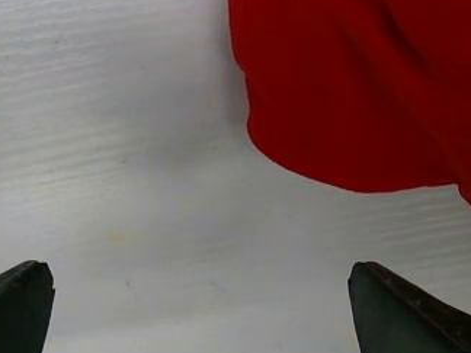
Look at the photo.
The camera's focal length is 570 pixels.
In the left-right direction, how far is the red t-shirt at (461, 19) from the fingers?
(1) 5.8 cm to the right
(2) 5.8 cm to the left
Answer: (1)
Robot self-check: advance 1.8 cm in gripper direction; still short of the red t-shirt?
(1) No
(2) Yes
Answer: (2)
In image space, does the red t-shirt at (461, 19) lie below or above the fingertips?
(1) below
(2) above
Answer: (2)
